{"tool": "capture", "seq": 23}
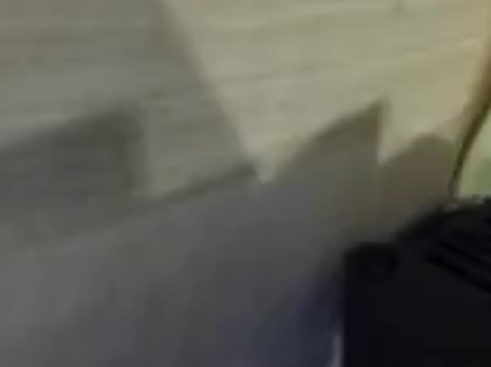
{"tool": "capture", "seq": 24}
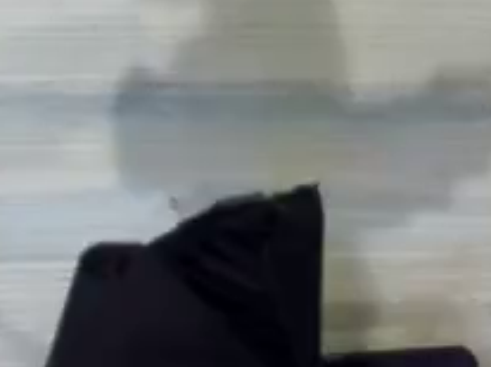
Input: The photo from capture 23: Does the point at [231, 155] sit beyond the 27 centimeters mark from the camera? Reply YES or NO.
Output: NO
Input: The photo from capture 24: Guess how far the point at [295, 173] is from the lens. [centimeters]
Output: Approx. 45.2 centimeters
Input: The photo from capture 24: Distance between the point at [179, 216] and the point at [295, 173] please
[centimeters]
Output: Approx. 6.4 centimeters
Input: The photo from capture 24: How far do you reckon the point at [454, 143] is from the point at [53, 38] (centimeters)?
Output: Approx. 21.2 centimeters
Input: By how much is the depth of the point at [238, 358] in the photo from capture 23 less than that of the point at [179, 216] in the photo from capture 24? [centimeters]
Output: 30.4 centimeters
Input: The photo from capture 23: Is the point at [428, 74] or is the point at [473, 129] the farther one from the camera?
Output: The point at [473, 129]
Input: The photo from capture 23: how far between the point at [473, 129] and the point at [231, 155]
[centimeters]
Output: Approx. 8.6 centimeters
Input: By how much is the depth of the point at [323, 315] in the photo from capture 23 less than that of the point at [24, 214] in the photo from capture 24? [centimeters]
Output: 27.7 centimeters
